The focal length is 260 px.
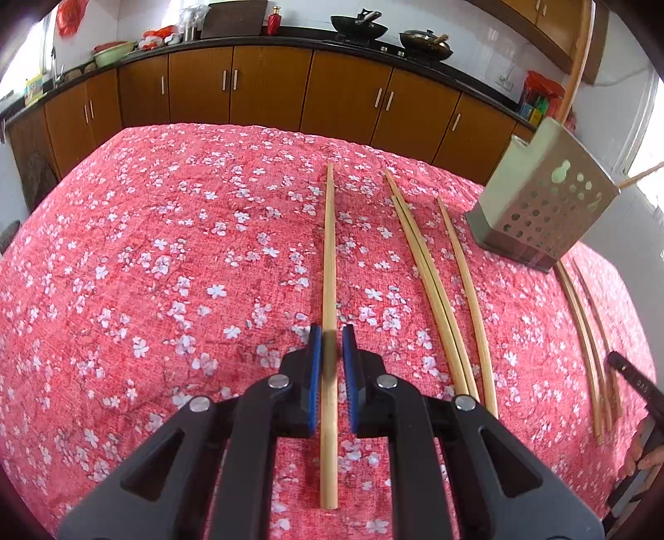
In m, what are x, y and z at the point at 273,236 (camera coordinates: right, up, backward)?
(-0.040, 0.024, -0.171)

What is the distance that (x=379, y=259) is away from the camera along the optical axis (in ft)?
0.586

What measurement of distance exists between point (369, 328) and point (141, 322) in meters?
0.131

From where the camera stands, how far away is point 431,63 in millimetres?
1024

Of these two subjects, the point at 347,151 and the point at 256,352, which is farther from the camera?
the point at 347,151

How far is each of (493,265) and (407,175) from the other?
14.3 centimetres

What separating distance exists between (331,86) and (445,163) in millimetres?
780

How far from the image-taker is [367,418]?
0.063 meters

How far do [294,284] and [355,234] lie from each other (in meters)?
0.067

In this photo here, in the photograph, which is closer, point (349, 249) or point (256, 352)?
point (256, 352)

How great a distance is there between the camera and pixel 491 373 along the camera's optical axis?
130mm

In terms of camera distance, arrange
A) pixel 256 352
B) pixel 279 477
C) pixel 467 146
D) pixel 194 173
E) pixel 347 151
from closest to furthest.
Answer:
pixel 279 477, pixel 256 352, pixel 194 173, pixel 347 151, pixel 467 146

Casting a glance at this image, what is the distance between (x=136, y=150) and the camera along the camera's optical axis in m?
0.215

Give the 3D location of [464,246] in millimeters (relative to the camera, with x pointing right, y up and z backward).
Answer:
(124, 22, -214)

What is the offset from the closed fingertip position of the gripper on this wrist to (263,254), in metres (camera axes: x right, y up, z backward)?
(-0.043, 0.045, -0.029)

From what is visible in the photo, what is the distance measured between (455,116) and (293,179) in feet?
4.354

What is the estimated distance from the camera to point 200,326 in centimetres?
12.1

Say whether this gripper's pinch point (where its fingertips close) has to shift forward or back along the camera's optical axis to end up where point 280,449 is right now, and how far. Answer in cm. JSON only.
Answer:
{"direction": "back", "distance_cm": 3.8}

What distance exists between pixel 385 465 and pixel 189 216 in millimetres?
202

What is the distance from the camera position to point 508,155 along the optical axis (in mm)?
178

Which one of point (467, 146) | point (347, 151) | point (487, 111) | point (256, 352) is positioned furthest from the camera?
point (467, 146)

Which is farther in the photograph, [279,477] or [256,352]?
[256,352]

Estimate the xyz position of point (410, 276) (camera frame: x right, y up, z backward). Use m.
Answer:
(0.056, -0.004, -0.175)

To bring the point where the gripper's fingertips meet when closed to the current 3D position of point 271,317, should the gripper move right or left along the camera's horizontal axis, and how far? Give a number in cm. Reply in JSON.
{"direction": "left", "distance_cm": 3.2}

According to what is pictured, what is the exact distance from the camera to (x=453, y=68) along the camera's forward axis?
4.027ft

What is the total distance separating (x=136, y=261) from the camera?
0.134 meters

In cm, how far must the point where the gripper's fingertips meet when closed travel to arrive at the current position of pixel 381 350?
3.0
